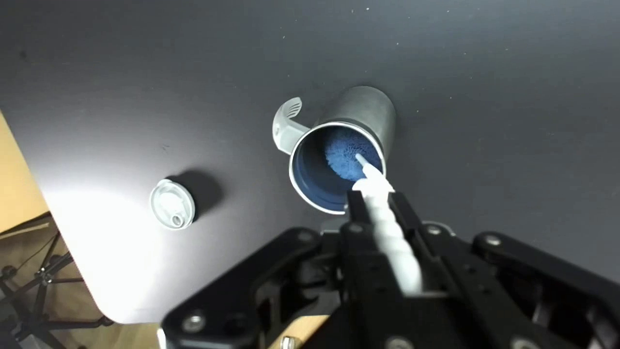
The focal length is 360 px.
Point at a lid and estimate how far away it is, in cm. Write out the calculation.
Location: (171, 201)
Opposite edges: (155, 187), (190, 223)
Apparent span = sqrt((190 - 155)**2 + (223 - 187)**2) = 50 px
Real span ~ 9.0 cm
Depth = focal length * real span / apparent span = 360 * 9.0 / 50 = 64.8 cm
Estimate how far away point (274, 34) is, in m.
0.51
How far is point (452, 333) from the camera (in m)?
0.08
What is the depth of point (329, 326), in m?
0.09
